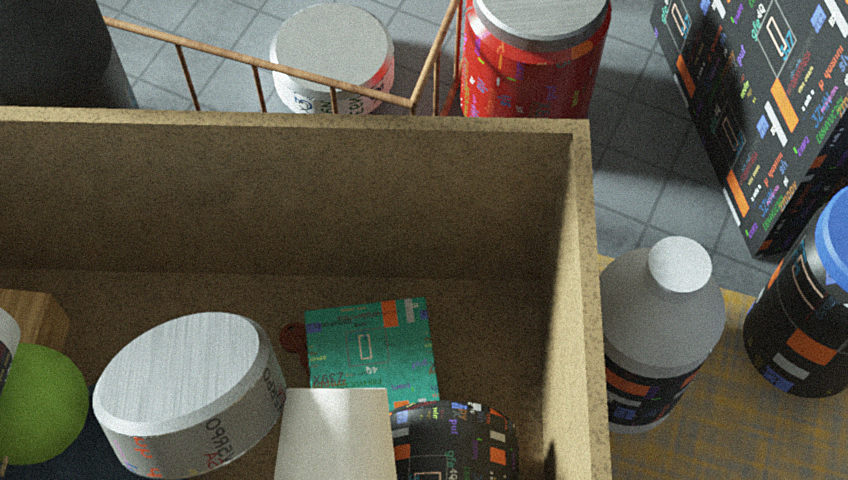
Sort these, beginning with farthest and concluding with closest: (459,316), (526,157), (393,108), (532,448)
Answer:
1. (393,108)
2. (459,316)
3. (532,448)
4. (526,157)

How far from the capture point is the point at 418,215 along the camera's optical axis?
58.7cm

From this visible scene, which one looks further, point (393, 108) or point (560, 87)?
point (393, 108)

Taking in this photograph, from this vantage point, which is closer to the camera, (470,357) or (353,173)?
(353,173)

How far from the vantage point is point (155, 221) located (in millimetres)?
601

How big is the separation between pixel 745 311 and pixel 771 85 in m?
0.145

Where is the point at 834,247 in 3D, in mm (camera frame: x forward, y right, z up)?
(513, 204, -4)

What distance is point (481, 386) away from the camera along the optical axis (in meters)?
0.624

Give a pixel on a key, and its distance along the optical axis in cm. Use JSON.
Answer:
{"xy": [296, 342], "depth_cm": 63.3}

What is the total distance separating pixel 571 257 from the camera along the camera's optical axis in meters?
0.506

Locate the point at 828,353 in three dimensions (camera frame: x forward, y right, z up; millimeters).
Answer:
(563, 221, -62)

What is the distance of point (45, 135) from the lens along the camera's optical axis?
20.62 inches

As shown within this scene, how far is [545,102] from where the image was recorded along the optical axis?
65.2 cm

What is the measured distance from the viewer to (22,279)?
657mm

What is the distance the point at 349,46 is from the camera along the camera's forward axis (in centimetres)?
70.8

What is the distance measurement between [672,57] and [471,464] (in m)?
0.357

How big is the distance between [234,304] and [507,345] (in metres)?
0.173

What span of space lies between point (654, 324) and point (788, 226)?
17.8cm
